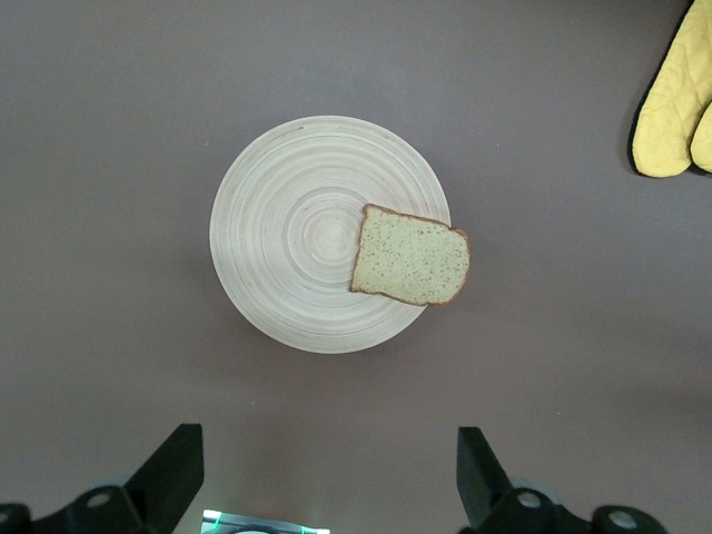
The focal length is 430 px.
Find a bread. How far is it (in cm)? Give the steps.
Position in the image: (412, 258)
Edges: (360, 247), (468, 270)
Apparent size = √((468 − 360)² + (270 − 247)²) = 110 px
Actual size ≈ 13.7 cm
Distance from the camera = focal length × actual size ÷ apparent size = 430 × 13.7 ÷ 110 = 53.6 cm
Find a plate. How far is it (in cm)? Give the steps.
Position in the image: (297, 188)
Edges: (292, 346), (359, 120)
Apparent size = √((359 − 292)² + (346 − 120)²) = 236 px
Actual size ≈ 29.7 cm
Distance from the camera = focal length × actual size ÷ apparent size = 430 × 29.7 ÷ 236 = 54.1 cm
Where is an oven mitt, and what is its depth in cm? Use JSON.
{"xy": [679, 97], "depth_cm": 54.2}
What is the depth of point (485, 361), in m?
0.627
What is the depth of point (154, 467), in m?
0.119
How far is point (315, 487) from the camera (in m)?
0.654
